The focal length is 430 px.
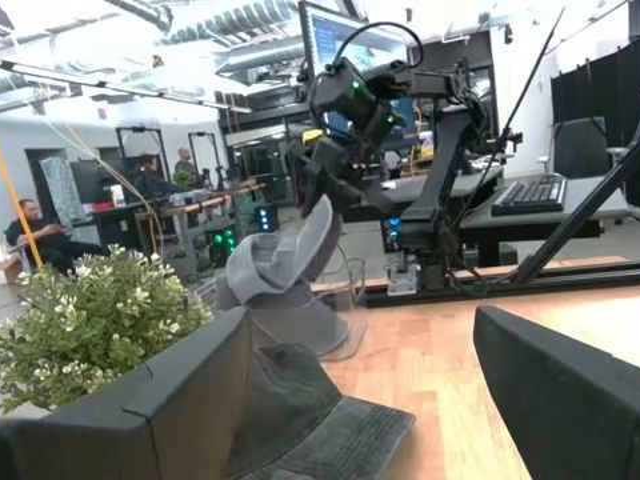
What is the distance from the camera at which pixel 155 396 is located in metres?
0.063

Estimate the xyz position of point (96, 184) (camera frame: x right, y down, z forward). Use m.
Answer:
(-2.391, -0.591, 4.601)

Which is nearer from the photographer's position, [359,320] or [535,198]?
[359,320]

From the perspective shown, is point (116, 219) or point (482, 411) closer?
point (482, 411)

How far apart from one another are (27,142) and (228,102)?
2.334 m

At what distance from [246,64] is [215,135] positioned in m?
0.908

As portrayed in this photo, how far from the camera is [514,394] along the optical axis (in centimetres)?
8.8

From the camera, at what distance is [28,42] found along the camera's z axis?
429.5 centimetres

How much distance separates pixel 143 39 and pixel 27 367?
16.823 feet

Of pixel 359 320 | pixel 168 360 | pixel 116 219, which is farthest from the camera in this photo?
pixel 116 219

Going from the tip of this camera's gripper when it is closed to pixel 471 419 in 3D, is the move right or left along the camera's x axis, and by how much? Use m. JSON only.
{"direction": "right", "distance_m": 0.141}

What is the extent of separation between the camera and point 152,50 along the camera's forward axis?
15.760ft

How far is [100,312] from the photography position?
369mm

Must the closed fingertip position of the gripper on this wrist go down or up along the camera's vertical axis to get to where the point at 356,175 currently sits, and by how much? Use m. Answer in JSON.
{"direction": "up", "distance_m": 0.114}

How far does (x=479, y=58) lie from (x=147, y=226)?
12.914 feet

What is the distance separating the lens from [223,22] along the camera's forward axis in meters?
4.358

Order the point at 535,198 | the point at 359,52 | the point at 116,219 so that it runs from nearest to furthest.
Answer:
the point at 535,198 → the point at 359,52 → the point at 116,219

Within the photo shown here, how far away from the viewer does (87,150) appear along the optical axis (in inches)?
191.60

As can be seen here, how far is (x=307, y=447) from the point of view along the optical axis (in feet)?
1.220

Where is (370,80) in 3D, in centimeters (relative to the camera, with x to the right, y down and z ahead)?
(7.3, -23.2, 63.1)

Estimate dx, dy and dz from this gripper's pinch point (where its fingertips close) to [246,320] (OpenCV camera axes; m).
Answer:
(-0.028, -0.001, -0.006)

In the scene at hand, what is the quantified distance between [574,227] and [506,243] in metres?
0.346

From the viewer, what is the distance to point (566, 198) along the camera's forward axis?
109.4cm

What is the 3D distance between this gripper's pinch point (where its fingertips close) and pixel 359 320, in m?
0.573

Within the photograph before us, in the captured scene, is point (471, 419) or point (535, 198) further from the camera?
point (535, 198)

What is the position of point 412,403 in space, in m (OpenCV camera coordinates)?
(0.102, 0.179, 0.470)

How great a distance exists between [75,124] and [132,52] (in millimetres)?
1067
